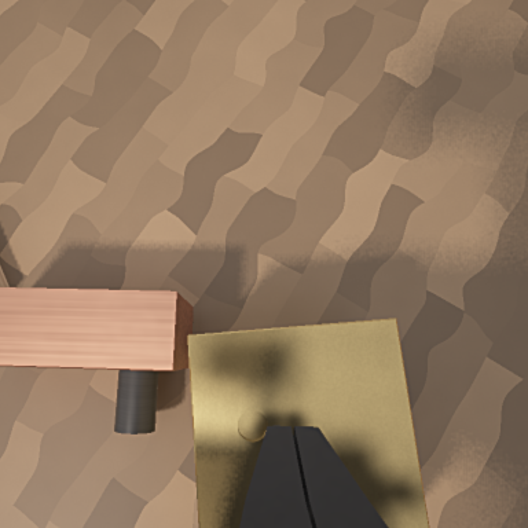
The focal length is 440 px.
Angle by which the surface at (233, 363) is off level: 0 degrees
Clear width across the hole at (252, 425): 1.0 cm
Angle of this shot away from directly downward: 12 degrees
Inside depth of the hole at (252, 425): 0.4 cm
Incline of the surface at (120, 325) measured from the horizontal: 0 degrees
